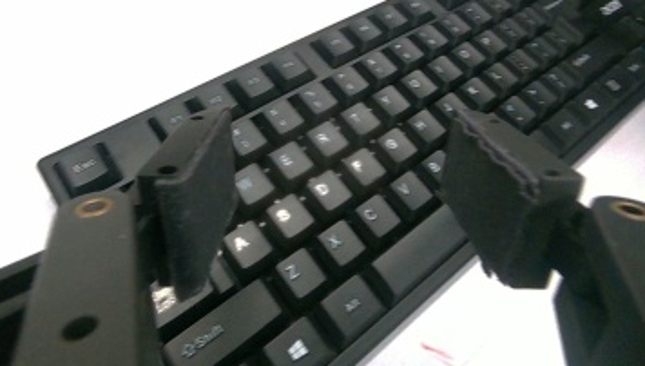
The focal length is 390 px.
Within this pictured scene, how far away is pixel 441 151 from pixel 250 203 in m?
0.085

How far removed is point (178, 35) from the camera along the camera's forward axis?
205mm

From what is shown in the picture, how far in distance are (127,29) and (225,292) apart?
0.152 meters

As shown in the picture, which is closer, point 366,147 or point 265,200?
point 265,200

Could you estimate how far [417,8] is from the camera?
21.0 centimetres

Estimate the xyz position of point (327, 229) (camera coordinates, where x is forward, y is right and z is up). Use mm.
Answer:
(153, 2, -18)

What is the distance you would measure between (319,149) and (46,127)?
0.396 feet

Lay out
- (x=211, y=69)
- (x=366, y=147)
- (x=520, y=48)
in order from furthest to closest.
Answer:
(x=520, y=48), (x=211, y=69), (x=366, y=147)

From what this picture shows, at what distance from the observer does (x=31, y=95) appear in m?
0.174

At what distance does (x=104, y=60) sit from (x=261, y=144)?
10.0 cm

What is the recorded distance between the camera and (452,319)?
0.522ft

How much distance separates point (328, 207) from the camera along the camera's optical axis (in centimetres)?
15.1

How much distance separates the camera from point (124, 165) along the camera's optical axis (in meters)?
0.148

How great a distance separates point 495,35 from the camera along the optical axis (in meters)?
0.213

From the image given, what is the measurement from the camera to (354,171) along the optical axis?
0.525 feet

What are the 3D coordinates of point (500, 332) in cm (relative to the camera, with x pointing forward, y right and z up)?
(16.0, 7.2, -6.0)

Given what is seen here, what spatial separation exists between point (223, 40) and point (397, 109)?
10.2cm

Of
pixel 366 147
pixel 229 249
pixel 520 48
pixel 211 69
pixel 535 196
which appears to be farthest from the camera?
pixel 520 48

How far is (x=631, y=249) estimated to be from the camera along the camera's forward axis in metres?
0.064

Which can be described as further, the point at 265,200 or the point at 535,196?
the point at 265,200

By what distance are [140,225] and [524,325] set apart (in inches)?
6.11

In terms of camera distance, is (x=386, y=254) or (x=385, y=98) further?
(x=385, y=98)

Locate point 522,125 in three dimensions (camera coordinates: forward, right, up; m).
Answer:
(0.187, 0.095, 0.027)
